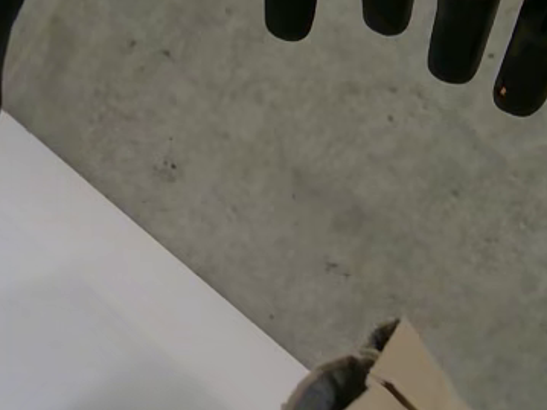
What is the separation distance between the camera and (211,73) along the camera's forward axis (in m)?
0.632

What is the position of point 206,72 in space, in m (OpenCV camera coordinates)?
(-0.069, -0.137, 0.633)

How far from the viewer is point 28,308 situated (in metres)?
0.416

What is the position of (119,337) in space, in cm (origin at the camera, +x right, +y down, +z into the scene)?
(-12.0, 10.4, 46.2)

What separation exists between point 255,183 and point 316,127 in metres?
0.087

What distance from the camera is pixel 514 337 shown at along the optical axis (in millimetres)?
612

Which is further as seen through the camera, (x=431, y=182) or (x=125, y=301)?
(x=431, y=182)

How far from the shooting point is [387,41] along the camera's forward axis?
0.594 m

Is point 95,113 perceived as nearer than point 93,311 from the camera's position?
No

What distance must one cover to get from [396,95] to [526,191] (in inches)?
6.21

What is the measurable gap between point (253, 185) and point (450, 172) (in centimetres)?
20.1

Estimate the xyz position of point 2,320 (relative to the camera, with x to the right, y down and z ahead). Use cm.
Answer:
(-17.8, 7.6, 38.8)

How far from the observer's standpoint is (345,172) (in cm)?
62.1

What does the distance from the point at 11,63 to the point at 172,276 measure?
0.301 meters

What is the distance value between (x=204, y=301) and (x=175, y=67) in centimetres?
24.6

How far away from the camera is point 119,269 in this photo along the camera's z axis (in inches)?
21.88

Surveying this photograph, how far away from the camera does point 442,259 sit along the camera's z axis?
2.017 feet

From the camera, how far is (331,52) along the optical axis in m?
0.606

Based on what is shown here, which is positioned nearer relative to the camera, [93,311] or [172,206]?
[93,311]

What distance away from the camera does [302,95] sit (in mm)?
618

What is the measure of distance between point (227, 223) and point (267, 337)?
13.3 centimetres
